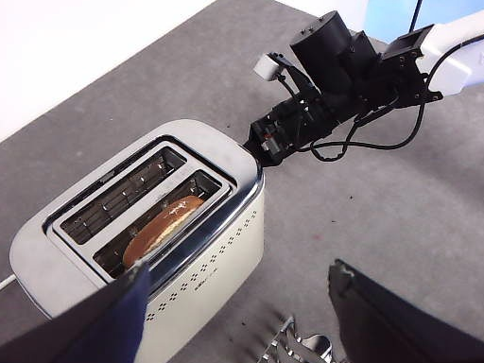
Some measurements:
As viewed by the camera, the gripper fingers sit, relative to the bread, on the right.
Carrying the toaster to the bread means a horizontal move to the right in the frame.
